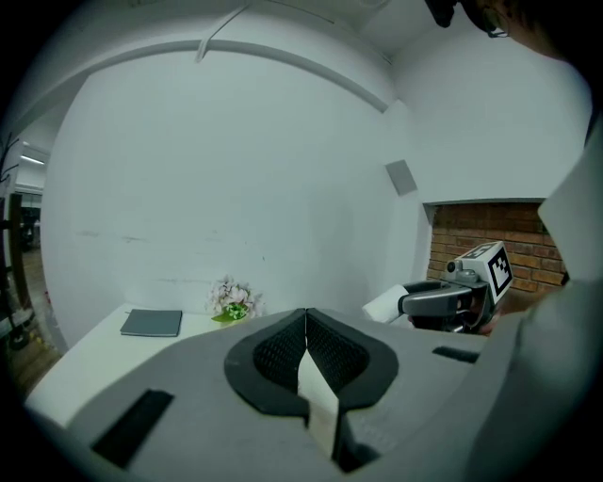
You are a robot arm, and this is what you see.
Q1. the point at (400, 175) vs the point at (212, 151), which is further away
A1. point at (400, 175)

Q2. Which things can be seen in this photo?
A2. Two grippers, a white table, a dark grey flat rectangular item, pink and white flowers with green leaves, a white wall and a patch of brick wall.

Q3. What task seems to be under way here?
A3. Handling small white items with two grippers.

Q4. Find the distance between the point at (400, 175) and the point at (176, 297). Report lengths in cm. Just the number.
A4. 134.7

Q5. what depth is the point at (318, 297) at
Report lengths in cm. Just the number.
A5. 68.2

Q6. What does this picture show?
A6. A fisheye view from a gripper holding a thin white item in its black jaws, with a second gripper to the right and a white table against a white wall.

